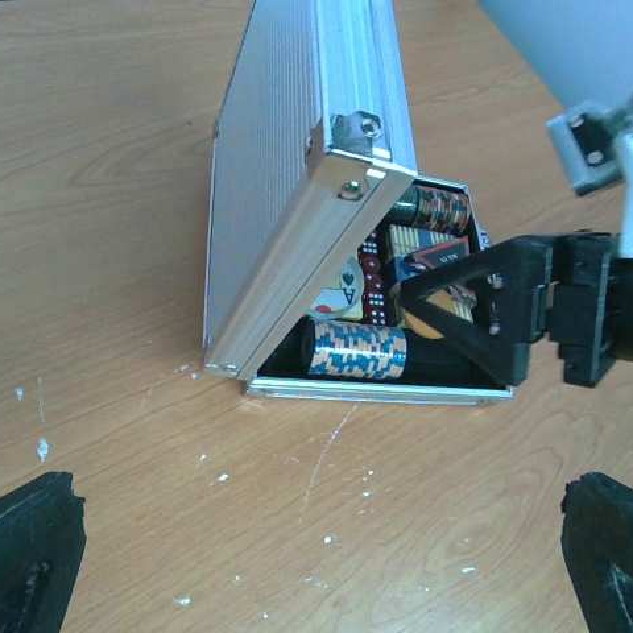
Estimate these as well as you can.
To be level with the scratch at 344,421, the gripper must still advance 239 millimeters.
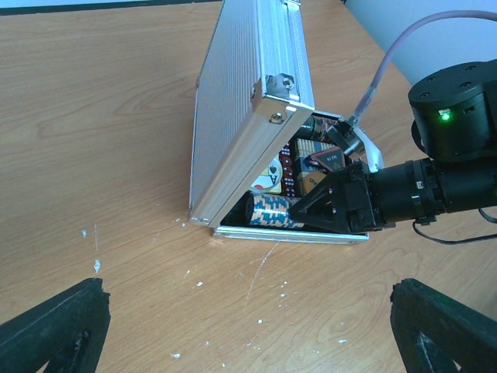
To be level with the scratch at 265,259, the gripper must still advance 231 millimeters.
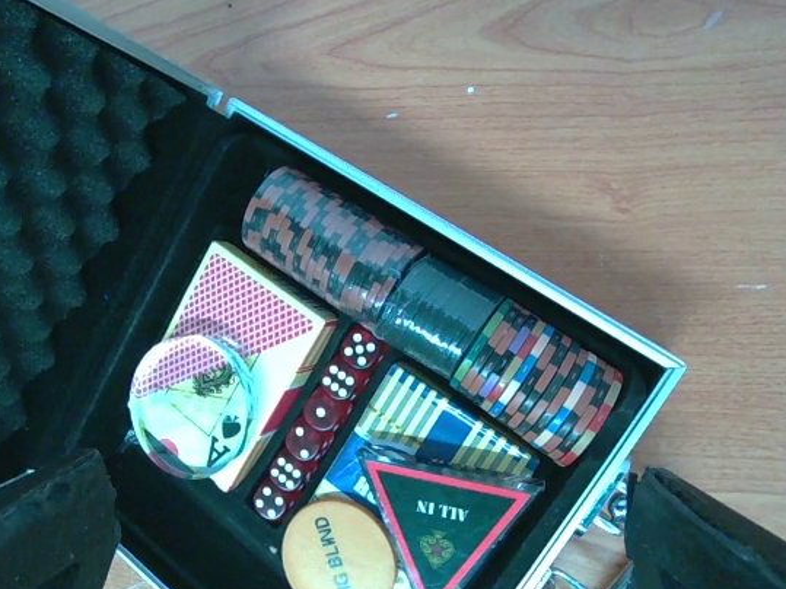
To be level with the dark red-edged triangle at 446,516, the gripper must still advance 75 millimeters.
